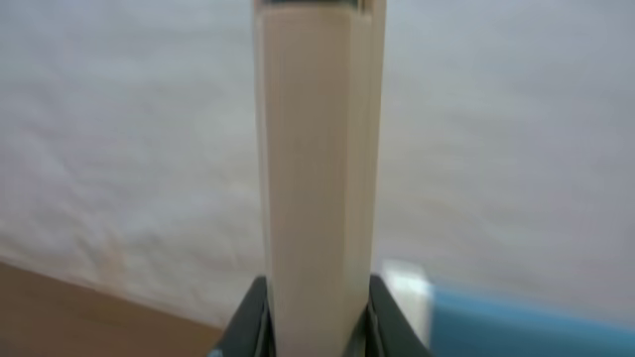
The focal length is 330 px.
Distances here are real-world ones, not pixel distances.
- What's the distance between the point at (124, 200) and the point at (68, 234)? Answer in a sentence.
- As the crow flies, the point at (124, 200) to the point at (68, 234) is 6.6 inches.
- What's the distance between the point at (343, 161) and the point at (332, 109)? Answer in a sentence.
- As the crow flies, the point at (343, 161) to the point at (332, 109) is 0.4 inches.
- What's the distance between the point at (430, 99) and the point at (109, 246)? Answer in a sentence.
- As the crow flies, the point at (430, 99) to the point at (109, 246) is 23.9 inches.
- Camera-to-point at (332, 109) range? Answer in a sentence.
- Relative to the camera, the point at (332, 109) sits at a depth of 2.3 inches.
